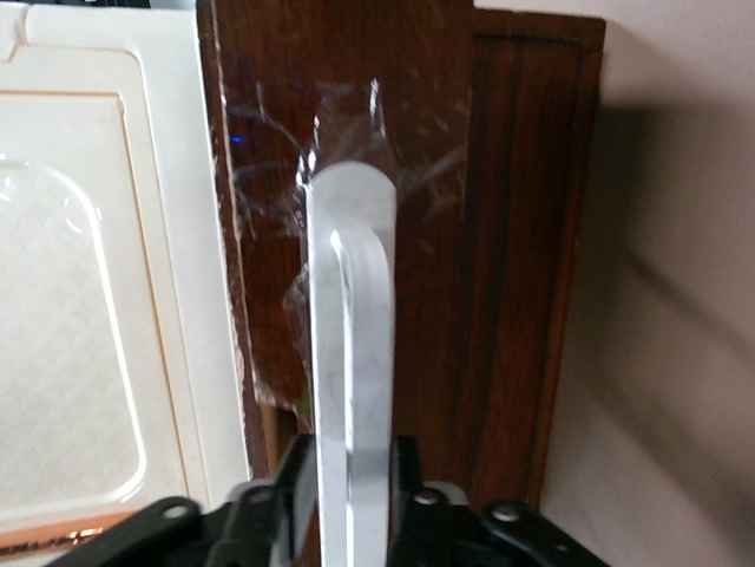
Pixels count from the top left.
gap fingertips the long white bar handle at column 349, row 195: 8.5 cm.
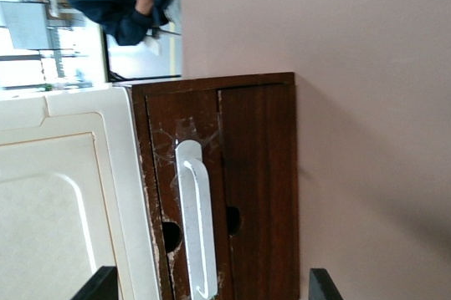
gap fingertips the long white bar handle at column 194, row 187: 19.2 cm.
